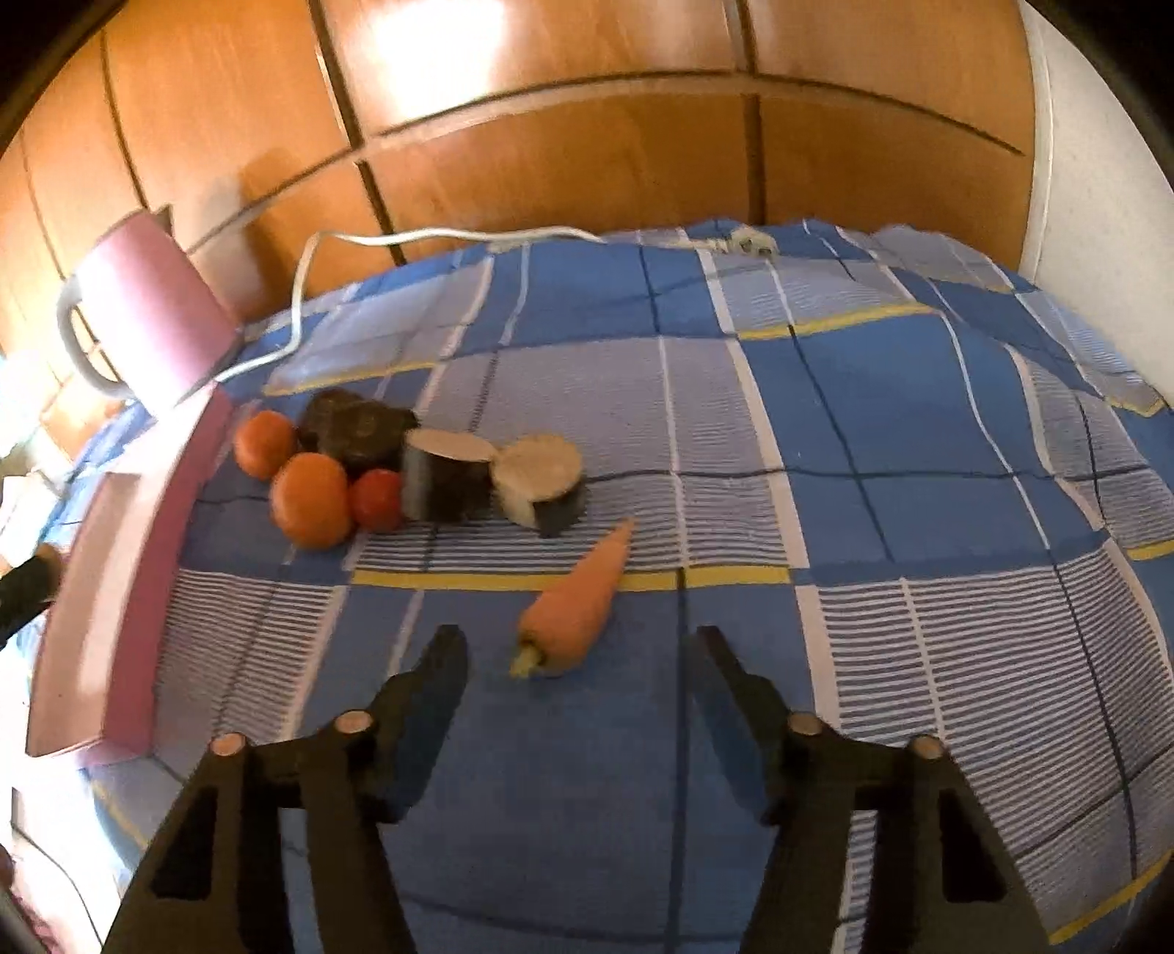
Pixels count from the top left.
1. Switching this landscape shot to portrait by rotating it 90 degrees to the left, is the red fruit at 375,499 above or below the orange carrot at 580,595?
below
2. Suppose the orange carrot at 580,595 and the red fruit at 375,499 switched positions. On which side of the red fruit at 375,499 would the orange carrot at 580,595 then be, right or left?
left
